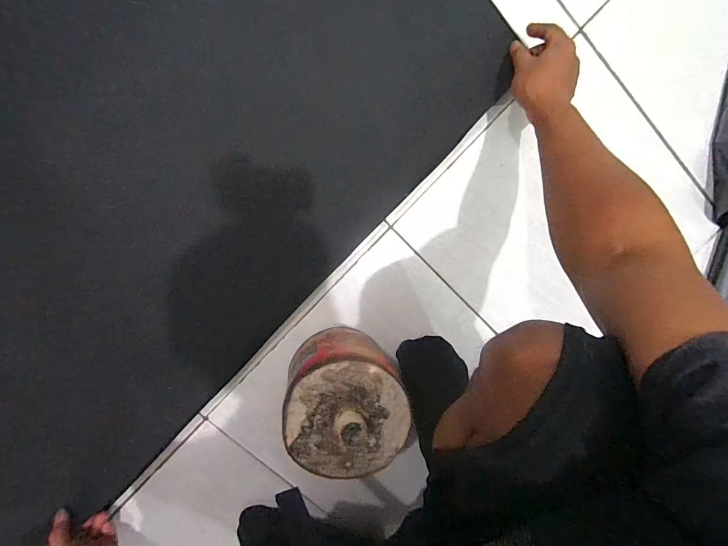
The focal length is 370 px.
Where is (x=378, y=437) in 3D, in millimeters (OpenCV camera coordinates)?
(16, 190, 423)

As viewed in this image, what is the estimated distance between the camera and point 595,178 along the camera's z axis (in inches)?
13.65

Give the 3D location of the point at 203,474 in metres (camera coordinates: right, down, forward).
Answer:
(-0.249, 0.313, 0.571)

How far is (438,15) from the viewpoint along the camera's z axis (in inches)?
19.84

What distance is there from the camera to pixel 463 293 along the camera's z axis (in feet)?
1.889

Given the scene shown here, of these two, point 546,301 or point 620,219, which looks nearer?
point 620,219

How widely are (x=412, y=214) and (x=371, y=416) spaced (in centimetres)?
29.0

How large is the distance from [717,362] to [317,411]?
0.340m

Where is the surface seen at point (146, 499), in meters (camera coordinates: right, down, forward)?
(-0.330, 0.343, 0.558)

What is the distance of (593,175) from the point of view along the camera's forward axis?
35.0 centimetres

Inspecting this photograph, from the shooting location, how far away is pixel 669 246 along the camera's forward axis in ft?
0.905

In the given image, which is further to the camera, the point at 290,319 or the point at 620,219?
the point at 290,319

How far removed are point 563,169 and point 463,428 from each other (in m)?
0.281

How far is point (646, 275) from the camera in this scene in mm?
265

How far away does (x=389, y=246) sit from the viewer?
553 mm

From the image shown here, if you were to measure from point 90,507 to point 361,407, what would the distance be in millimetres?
430

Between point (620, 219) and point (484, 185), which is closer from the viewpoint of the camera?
point (620, 219)

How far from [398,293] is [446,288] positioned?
0.252 feet

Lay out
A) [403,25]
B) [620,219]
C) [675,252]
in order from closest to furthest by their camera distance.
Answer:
[675,252] → [620,219] → [403,25]

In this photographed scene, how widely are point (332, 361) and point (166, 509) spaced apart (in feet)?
1.340

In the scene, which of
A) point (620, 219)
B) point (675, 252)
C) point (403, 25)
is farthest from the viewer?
point (403, 25)

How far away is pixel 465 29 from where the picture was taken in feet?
1.653

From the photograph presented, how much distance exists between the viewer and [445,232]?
564mm
